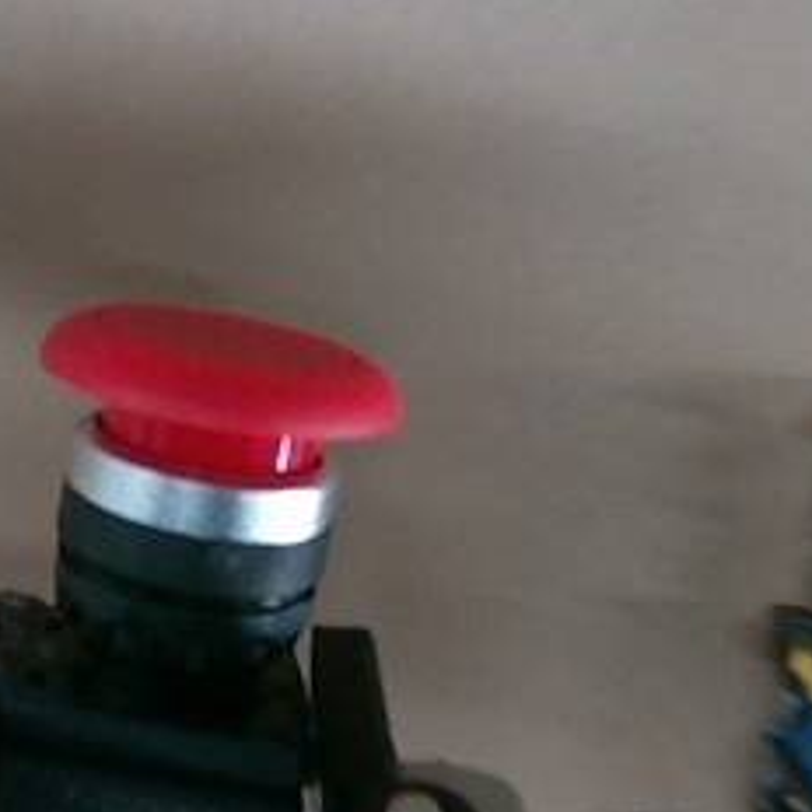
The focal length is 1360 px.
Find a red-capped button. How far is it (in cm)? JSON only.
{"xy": [222, 400], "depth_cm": 13.8}
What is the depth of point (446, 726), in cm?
22.7
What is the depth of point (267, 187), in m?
0.210
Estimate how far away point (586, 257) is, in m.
0.213
